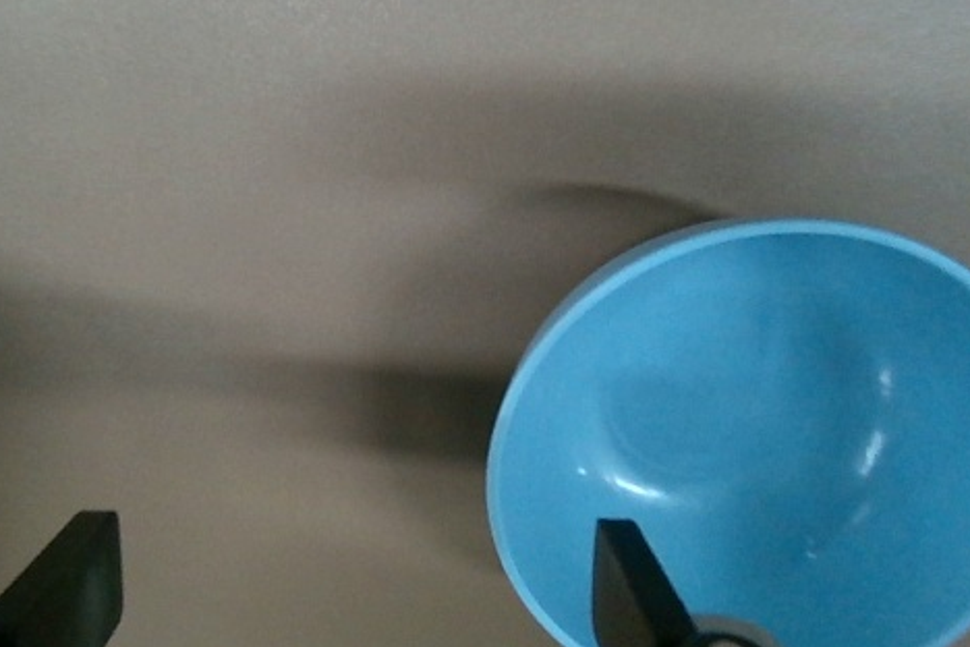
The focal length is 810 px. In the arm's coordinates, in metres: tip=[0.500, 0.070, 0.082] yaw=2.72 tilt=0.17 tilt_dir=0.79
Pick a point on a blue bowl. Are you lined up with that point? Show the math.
Blue bowl: at (813, 405)
Spot straight below the gripper: (393, 382)
Error right in the image ≈ 0.126 m
Error up in the image ≈ -0.003 m
Image right, in the arm's axes = (cos(yaw), sin(yaw)) = (cos(2.72), sin(2.72)) = (-0.912, 0.409)
Image up, in the arm's axes = (-sin(yaw), cos(yaw)) = (-0.409, -0.912)
Move = error right × image right + error up × image up = 0.126 × (-0.912, 0.409) + (-0.003) × (-0.409, -0.912) = (-0.114, 0.054) m
Target = tip + move = (0.500, 0.070) + (-0.114, 0.054) = (0.386, 0.124) m
Distance to move = √((-0.114)² + 0.054²) = 0.126 m
Lined up (within 0.02 m)? 0.126 ≥ 0.02, so no
